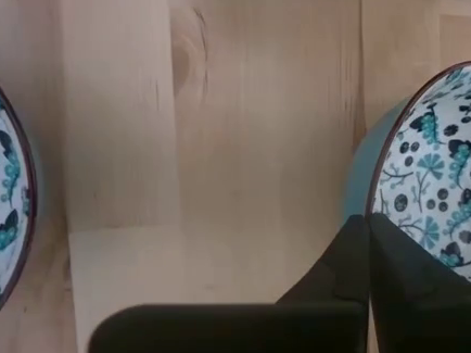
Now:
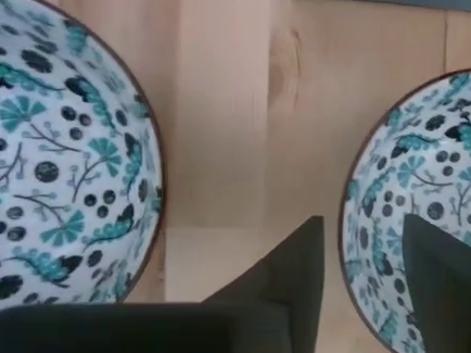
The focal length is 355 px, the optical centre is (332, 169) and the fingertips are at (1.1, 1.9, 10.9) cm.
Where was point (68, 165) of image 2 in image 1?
out of view
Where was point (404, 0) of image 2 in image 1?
out of view
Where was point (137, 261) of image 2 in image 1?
[7, 273]
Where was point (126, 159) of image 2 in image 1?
[4, 159]
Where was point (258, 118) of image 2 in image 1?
[164, 109]
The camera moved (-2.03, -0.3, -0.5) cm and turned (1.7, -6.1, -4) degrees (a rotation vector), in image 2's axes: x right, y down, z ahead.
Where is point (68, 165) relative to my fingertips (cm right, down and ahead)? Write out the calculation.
In image 1: out of view, so can't triangulate
Depth ≈ 14.9 cm
Right of the camera = (x − centre x) × depth / focal length = (68 − 332) × 14.9 / 355 = -11.1 cm
Down from the camera = (y − centre y) × depth / focal length = (165 − 169) × 14.9 / 355 = -0.2 cm
From the fingertips = (right, down, depth) − fingertips = (-11.1, -0.2, 14.9) − (1.1, 1.9, 10.9) = (-12.2, -2.1, 4.0) cm
If I closed now, would that point be between the fingertips? no
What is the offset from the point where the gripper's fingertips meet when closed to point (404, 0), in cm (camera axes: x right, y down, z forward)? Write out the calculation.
In image 1: out of view, so can't triangulate
Depth ≈ 18.0 cm
Right of the camera = (x − centre x) × depth / focal length = (404 − 332) × 18.0 / 355 = 3.7 cm
Down from the camera = (y − centre y) × depth / focal length = (0 − 169) × 18.0 / 355 = -8.6 cm
From the fingertips = (right, down, depth) − fingertips = (3.7, -8.6, 18.0) − (1.1, 1.9, 10.9) = (2.6, -10.5, 7.1) cm
If I closed now, would that point be between the fingertips? no
